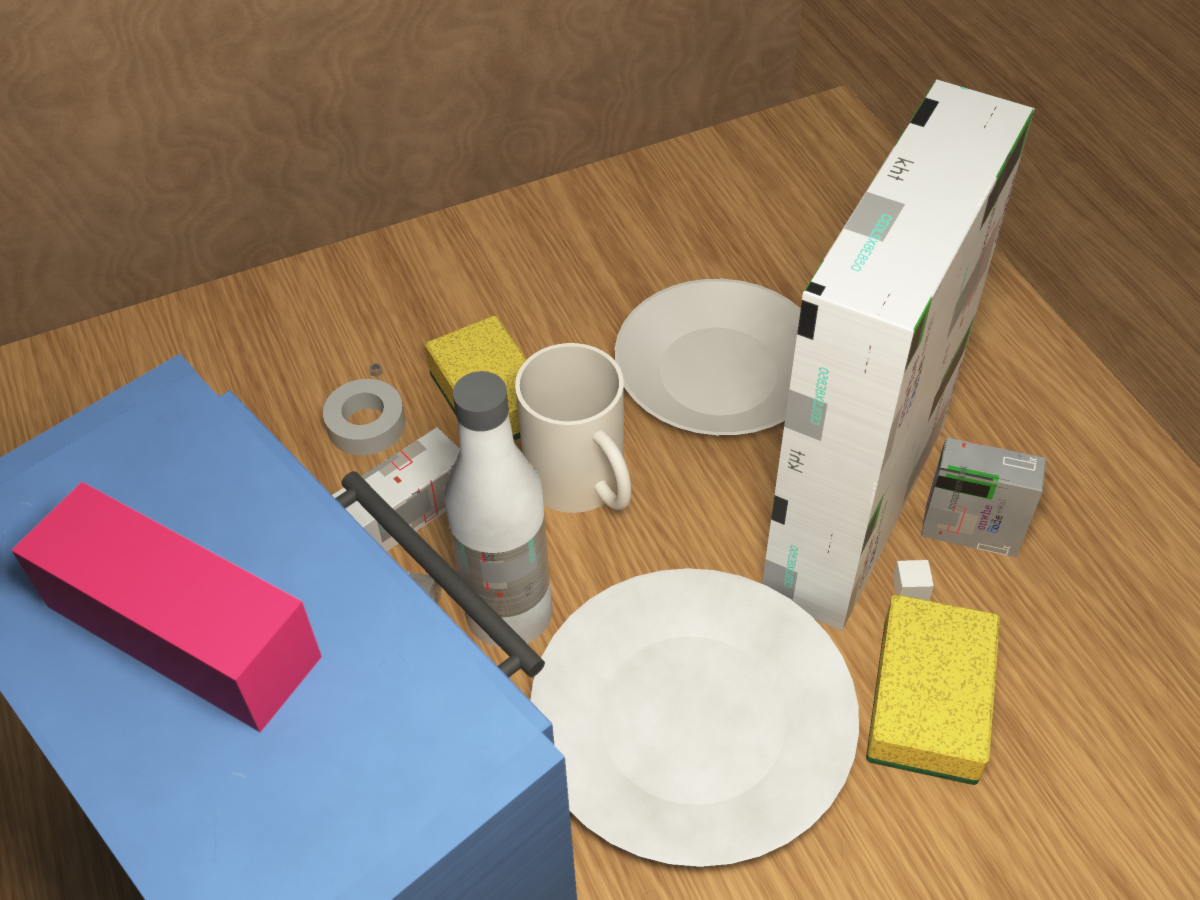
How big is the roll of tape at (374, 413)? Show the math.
Physical size ≈ 5.8 cm
Opposite edges: (326, 426), (402, 407)
Size in pixels = √((402 - 326)² + (426 - 407)²) = 78 px
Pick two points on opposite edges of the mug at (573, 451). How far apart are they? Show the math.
Physical size ≈ 12.2 cm
Opposite edges: (566, 343), (578, 511)
Size in pixels = √((578 - 566)² + (511 - 343)²) = 168 px
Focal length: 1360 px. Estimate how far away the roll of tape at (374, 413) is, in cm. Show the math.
Depth = focal length × physical size / size in pixels = 1360 × 5.8 / 78 = 101.1 cm
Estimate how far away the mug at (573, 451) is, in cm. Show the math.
Depth = focal length × physical size / size in pixels = 1360 × 12.2 / 168 = 98.8 cm
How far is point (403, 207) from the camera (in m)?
1.316
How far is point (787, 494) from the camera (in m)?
0.840
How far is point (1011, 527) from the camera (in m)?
0.932
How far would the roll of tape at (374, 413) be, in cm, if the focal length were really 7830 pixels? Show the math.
Depth = focal length × physical size / size in pixels = 7830 × 5.8 / 78 = 582.2 cm
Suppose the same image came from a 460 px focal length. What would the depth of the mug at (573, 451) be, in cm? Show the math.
Depth = focal length × physical size / size in pixels = 460 × 12.2 / 168 = 33.4 cm
